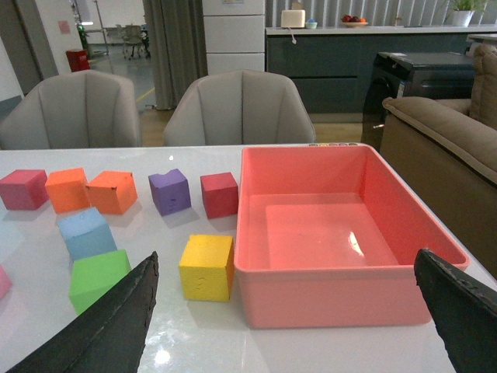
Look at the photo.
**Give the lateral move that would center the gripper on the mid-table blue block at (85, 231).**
24.1 centimeters to the left

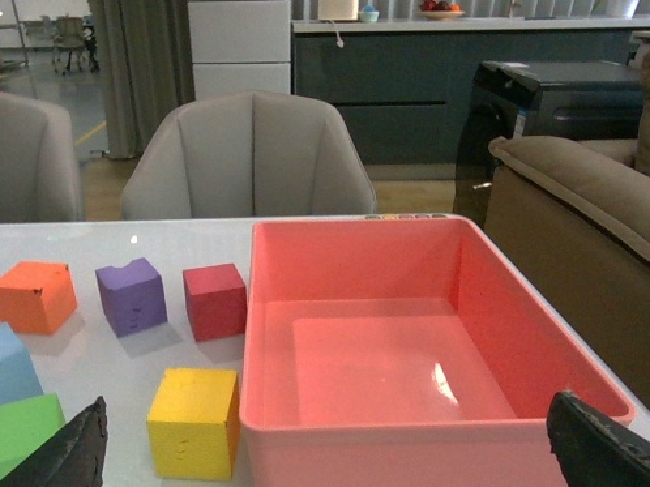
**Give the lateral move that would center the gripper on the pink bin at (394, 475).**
7.6 centimeters to the right

